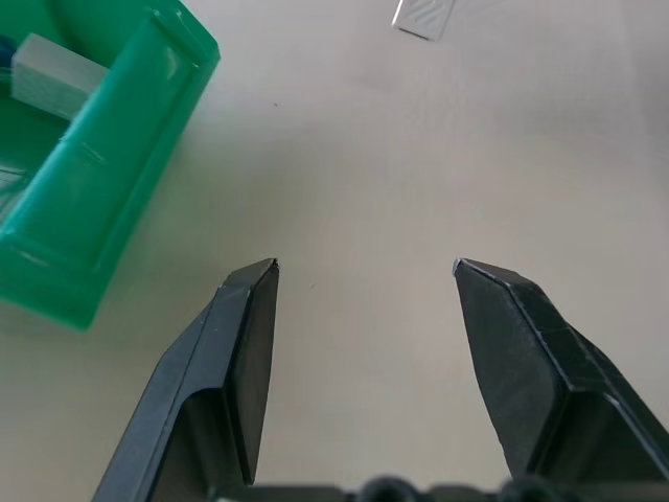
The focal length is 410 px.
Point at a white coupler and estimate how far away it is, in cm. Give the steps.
Position in the image: (54, 76)
Endpoints: (38, 109), (67, 50)
Size in pixels = √((67 - 38)² + (109 - 50)²) = 66 px
Real size ≈ 2.5 cm
Depth = focal length × real size / size in pixels = 410 × 2.5 / 66 = 15.5 cm
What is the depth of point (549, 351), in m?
0.06
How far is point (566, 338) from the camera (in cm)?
6.6
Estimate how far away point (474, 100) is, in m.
0.21
